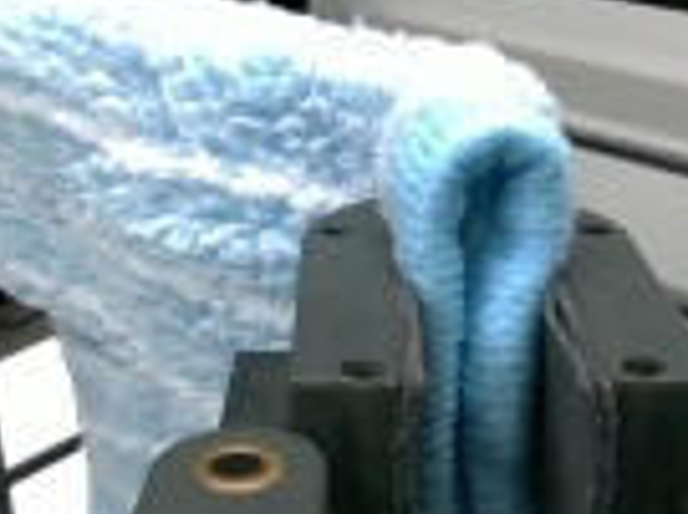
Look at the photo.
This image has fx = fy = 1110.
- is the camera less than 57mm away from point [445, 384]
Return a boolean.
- false
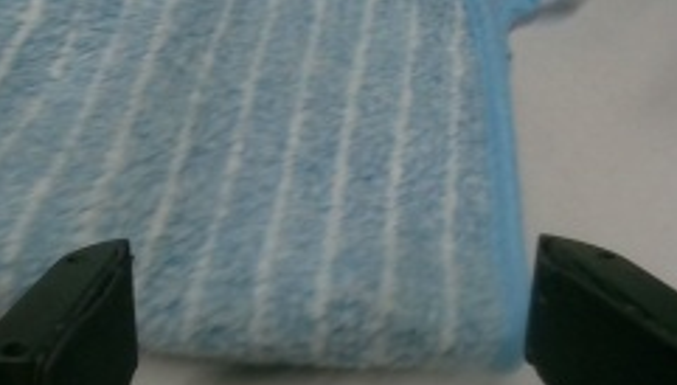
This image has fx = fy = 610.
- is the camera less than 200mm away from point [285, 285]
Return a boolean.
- true
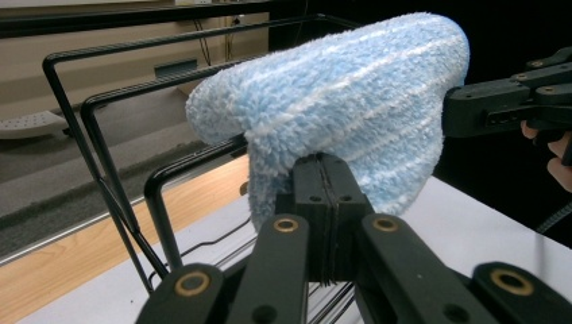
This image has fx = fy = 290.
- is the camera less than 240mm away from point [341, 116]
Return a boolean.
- true
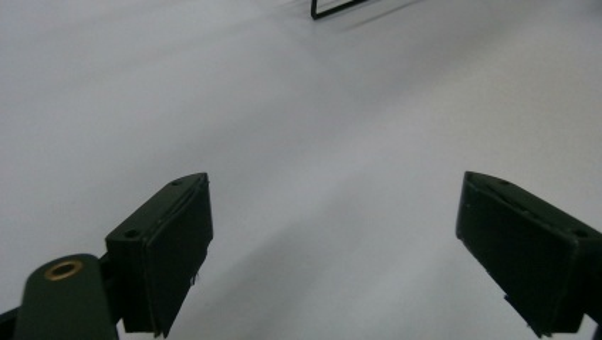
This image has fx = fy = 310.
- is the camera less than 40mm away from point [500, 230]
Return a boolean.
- false
